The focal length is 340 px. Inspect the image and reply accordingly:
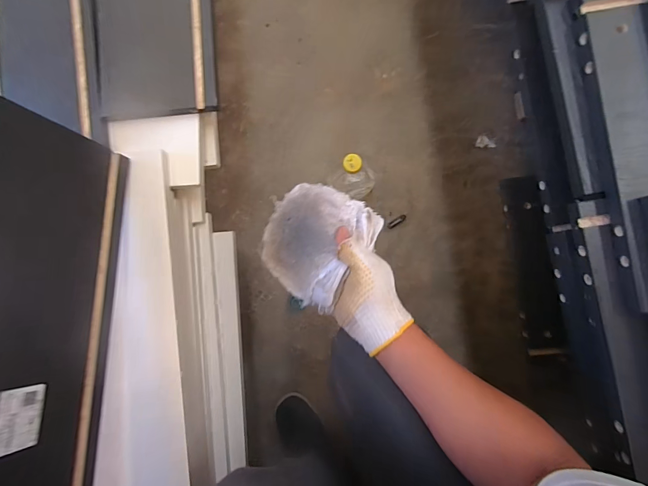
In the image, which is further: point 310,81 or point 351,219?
point 310,81

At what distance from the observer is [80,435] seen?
406 millimetres

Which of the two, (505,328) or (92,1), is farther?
(505,328)

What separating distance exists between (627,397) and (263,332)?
59.0cm

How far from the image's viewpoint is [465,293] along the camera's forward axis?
2.379 feet

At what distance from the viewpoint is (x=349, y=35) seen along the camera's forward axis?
0.751m

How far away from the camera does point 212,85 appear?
50.6 cm

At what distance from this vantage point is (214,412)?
0.578 meters

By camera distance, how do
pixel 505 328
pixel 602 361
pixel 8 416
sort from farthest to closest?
pixel 505 328
pixel 602 361
pixel 8 416

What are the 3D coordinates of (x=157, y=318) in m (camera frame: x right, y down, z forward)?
(-0.236, 0.106, 0.486)

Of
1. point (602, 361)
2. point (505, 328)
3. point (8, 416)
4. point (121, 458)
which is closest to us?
point (8, 416)

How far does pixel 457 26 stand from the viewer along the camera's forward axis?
2.400 feet

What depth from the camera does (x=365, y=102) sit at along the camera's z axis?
2.473ft

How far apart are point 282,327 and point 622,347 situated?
56.0 centimetres

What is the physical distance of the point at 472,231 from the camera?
723 mm

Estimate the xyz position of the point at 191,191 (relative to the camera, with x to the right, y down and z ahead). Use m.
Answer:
(-0.220, -0.086, 0.573)

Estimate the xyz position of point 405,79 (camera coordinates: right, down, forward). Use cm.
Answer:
(17.7, -35.7, 75.0)

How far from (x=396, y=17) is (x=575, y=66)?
19.40 inches

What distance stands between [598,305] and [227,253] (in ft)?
1.732

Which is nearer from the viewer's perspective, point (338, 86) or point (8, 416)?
point (8, 416)

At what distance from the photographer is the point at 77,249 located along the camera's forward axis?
467 millimetres

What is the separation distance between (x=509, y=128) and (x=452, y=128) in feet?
0.369

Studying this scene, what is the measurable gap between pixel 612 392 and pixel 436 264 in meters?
0.381
